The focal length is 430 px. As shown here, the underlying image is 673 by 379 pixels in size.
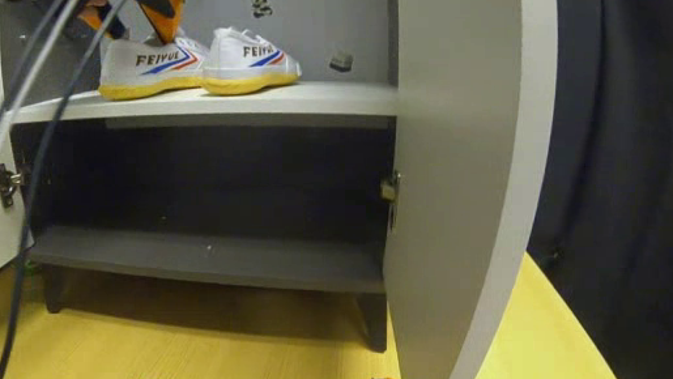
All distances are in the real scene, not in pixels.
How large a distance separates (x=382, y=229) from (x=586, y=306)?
2.352ft

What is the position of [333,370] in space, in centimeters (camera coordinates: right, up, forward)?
(0.4, -24.0, 44.9)

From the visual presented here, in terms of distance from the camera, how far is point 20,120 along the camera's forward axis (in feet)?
1.22

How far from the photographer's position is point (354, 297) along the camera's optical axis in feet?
1.96

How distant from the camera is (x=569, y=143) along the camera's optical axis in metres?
0.90

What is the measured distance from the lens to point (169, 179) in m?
0.68

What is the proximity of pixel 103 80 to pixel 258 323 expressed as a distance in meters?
0.40

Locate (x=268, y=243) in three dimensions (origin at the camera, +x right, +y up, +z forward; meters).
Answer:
(-0.083, -0.076, 0.505)

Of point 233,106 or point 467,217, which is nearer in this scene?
point 467,217

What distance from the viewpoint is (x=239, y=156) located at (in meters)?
0.67

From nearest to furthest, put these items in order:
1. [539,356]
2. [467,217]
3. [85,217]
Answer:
[467,217] → [539,356] → [85,217]

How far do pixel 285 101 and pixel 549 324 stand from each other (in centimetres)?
51.4

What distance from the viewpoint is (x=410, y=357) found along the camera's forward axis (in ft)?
0.91

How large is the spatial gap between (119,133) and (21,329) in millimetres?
409

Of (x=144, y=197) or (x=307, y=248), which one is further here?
(x=144, y=197)

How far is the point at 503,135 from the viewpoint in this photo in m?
0.15

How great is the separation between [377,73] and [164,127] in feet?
1.19

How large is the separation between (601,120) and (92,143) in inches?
42.80

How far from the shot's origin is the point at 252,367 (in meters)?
0.44

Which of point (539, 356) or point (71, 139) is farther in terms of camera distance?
point (71, 139)

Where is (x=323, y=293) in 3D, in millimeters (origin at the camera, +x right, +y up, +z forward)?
(-16, -176, 606)

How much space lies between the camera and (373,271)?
0.46m

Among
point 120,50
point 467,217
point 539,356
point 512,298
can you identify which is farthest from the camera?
point 512,298
